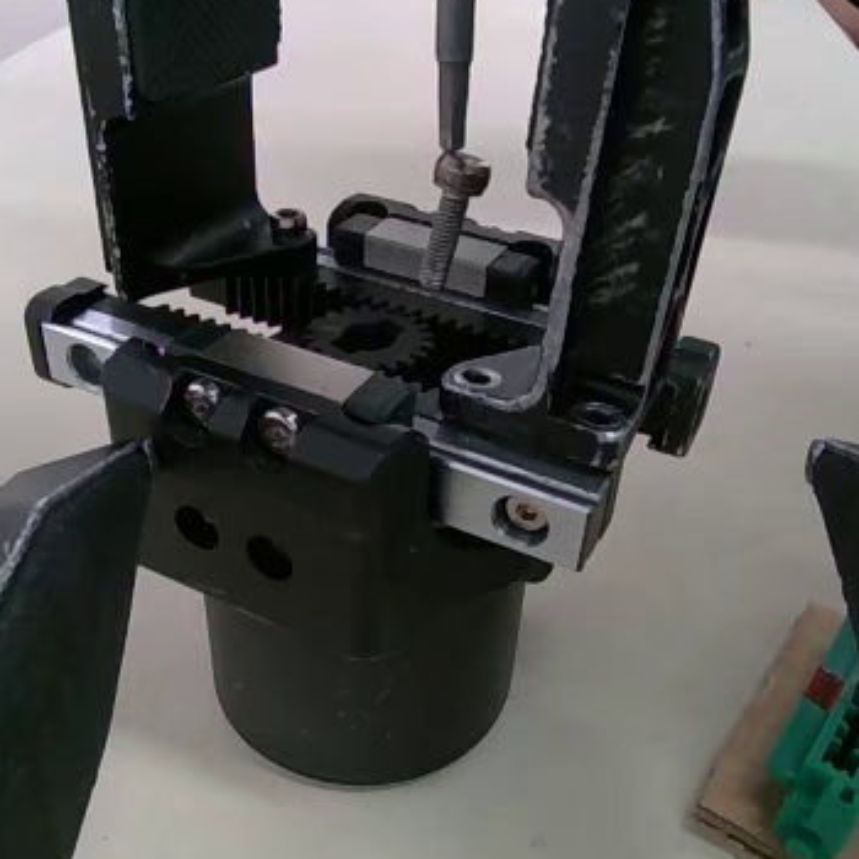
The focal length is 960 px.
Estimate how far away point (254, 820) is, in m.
0.125
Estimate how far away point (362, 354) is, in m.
0.115
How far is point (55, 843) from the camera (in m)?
0.072
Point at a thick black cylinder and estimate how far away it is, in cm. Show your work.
Pixel: (342, 720)
Edges: (218, 694), (510, 680)
Apparent size = √((510 − 218)² + (694 − 680)²) = 292 px
True size ≈ 4.2 cm
Distance from the camera = focal length × true size / apparent size = 960 × 4.2 / 292 = 13.8 cm
